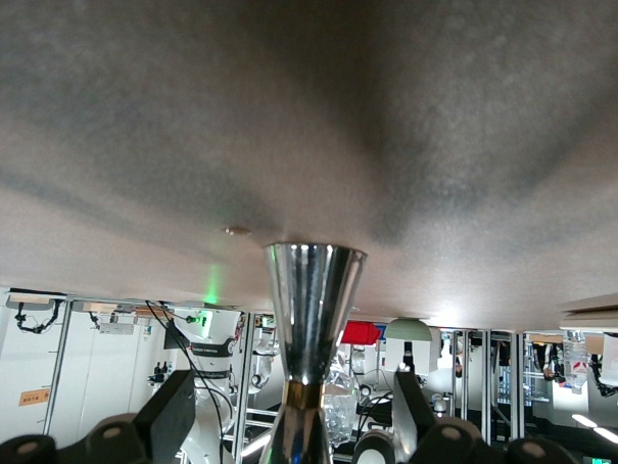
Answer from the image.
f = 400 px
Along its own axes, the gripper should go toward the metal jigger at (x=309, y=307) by 0.007 m right and 0.043 m up.
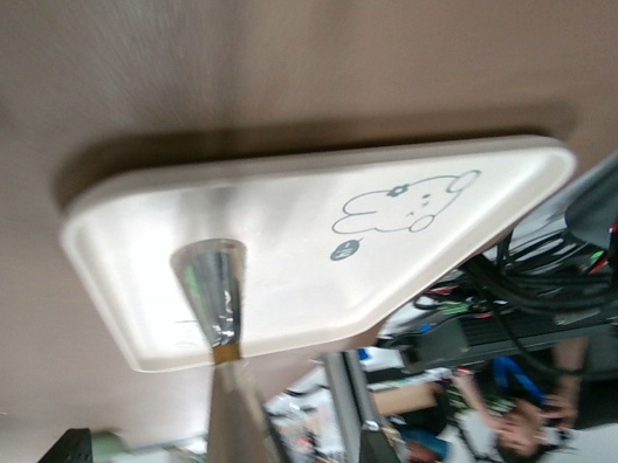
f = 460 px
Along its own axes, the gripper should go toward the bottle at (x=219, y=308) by 0.006 m left and 0.046 m up.
